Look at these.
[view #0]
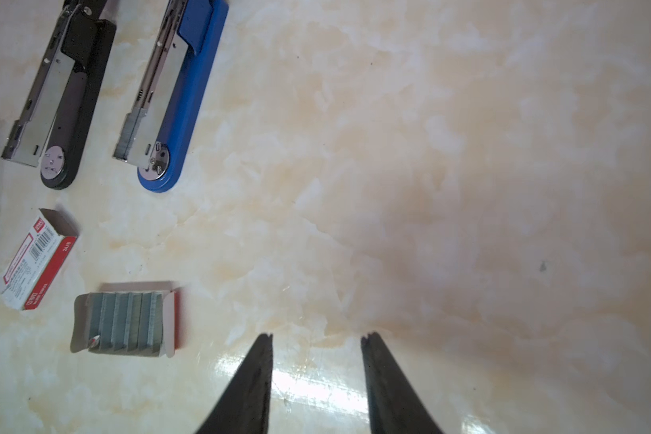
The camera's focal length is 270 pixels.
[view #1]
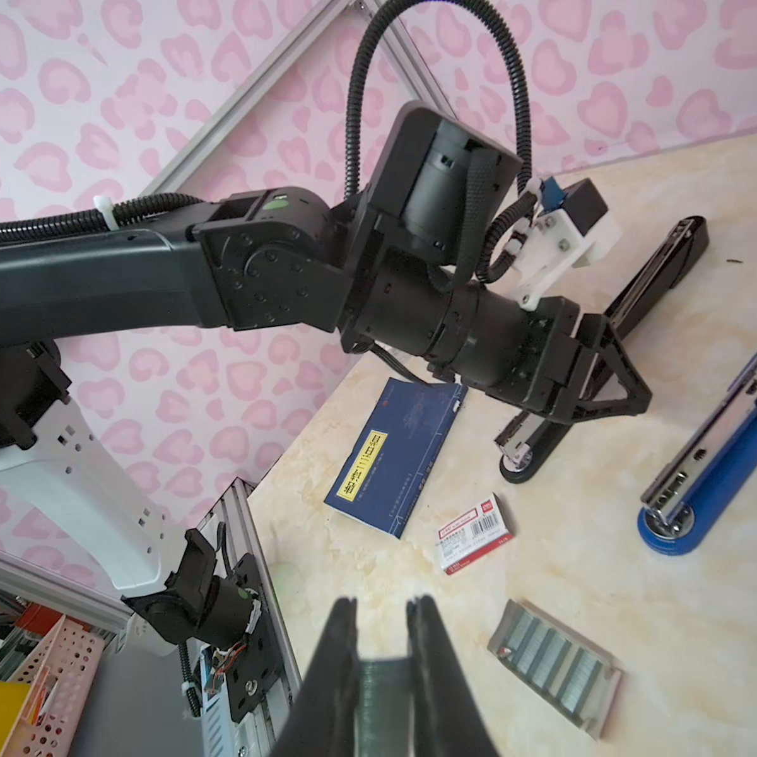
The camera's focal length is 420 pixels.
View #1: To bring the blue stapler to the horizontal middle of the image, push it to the left.
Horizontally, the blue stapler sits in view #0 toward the left.
